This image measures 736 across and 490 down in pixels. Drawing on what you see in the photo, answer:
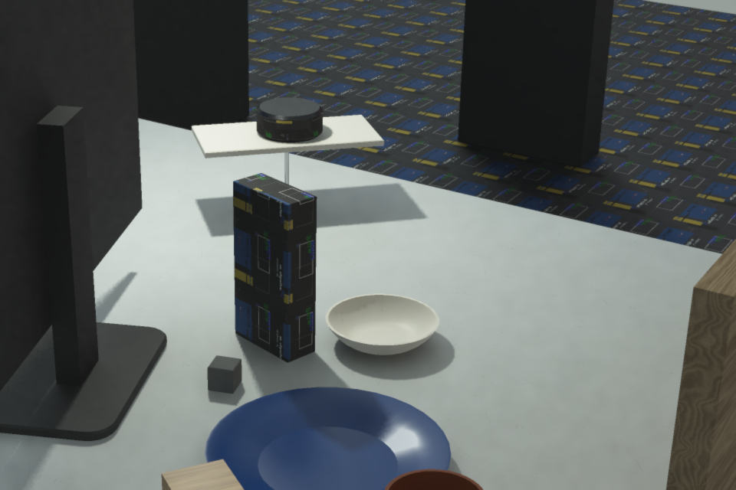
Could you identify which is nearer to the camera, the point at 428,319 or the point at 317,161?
the point at 428,319

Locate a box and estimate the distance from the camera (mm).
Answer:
(274, 266), 1383 mm

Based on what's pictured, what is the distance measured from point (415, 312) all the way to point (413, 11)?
3916 mm

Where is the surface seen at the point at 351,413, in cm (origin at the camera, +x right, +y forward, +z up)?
(-1.6, 130.3, -16.2)

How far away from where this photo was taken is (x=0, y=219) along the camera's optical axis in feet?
3.836

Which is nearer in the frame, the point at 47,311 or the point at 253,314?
the point at 47,311

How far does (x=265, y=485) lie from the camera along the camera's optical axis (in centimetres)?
119.7

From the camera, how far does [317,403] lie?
1.312m

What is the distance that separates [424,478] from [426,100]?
3254 mm

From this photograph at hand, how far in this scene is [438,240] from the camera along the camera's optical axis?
1.716 metres

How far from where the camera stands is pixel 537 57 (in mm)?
3680

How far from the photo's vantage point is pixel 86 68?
53.51 inches

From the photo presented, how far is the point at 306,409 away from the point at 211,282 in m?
0.325

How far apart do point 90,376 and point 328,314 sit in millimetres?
260

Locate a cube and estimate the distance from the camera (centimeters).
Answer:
(225,374), 134.4 centimeters

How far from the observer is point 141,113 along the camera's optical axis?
3.610 meters

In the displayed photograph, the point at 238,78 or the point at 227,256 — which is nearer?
the point at 227,256

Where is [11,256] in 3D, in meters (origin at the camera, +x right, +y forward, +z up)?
(-0.315, 1.200, -0.010)

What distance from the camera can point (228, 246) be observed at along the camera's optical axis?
1680 millimetres
